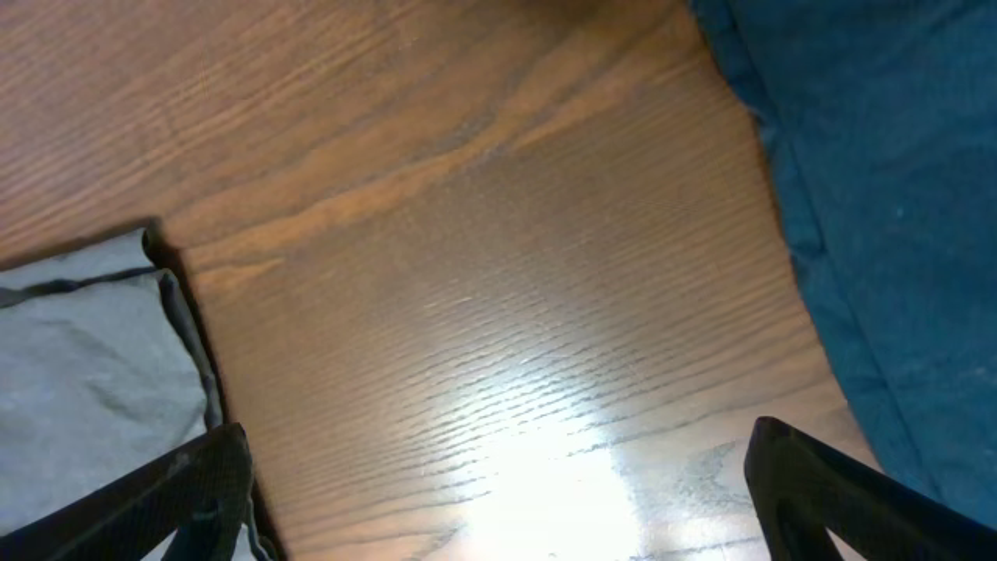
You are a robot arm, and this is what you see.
Input: Describe the move, relative to the hand, that would put the fingertips at the blue cloth seen at (860, 75).
Output: right by 15.3 cm, then up by 6.1 cm, then forward by 15.6 cm
Input: What lateral offset do the fingertips have to make up to be aligned with the grey cloth seen at (109, 390)?
Output: left by 24.4 cm
Input: What is the remaining forward travel for the fingers to reach the grey cloth seen at (109, 390)?
Output: 18.5 cm
